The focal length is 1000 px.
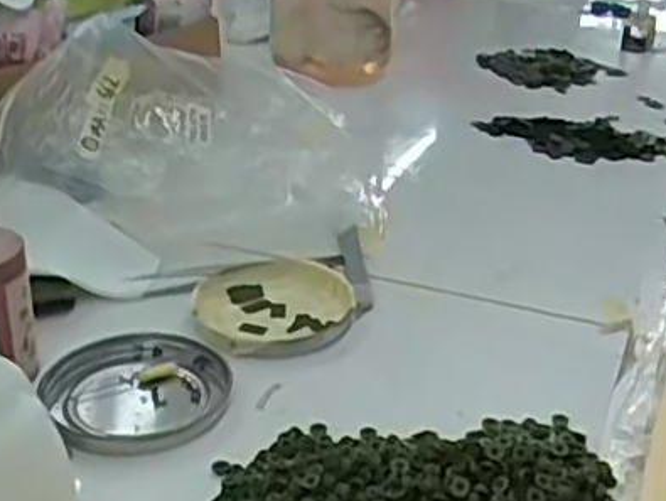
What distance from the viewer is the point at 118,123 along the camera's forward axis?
57.6 centimetres

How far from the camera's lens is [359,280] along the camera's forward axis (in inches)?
21.16

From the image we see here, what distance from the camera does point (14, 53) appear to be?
0.620 meters

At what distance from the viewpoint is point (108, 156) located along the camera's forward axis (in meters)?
0.556

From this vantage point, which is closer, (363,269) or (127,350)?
(127,350)

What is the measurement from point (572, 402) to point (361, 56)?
19.19 inches

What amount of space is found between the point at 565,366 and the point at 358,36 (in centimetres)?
47.9

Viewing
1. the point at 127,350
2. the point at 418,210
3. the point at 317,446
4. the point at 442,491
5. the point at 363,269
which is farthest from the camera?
the point at 418,210

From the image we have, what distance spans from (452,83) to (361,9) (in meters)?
0.140

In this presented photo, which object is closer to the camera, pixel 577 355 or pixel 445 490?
pixel 445 490

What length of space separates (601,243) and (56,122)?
0.454 m

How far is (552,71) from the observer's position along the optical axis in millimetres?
911

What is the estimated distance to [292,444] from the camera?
1.346ft

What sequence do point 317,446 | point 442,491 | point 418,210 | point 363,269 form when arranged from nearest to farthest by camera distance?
point 442,491, point 317,446, point 363,269, point 418,210

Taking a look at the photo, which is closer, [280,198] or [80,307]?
[80,307]

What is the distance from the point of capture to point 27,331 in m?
0.445

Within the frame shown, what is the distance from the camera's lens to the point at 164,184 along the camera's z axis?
0.566 meters

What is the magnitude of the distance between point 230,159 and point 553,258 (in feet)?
1.167

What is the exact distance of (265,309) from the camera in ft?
1.684

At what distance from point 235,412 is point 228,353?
1.68 inches

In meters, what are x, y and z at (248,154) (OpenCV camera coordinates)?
(-0.051, -0.058, 0.611)

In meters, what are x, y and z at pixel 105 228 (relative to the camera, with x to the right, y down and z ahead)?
(-0.123, -0.012, 0.552)

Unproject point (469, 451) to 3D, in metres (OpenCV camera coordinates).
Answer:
(0.053, 0.078, 0.384)
